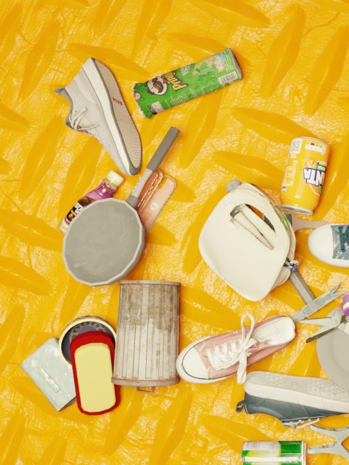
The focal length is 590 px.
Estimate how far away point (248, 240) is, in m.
1.074
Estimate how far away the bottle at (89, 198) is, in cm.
122.9
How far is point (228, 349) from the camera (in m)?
1.064
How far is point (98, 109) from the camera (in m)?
1.189
